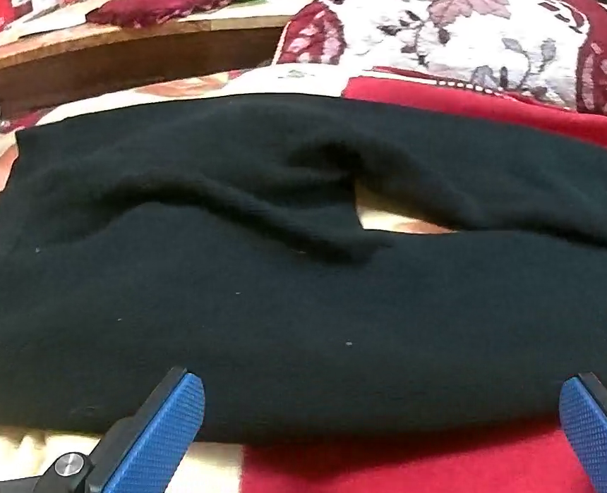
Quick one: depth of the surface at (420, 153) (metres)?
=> 0.248
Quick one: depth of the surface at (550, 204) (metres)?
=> 0.229
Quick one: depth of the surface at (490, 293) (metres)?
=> 0.189
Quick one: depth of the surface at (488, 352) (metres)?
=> 0.160
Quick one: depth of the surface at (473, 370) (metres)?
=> 0.152
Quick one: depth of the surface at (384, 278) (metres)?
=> 0.196
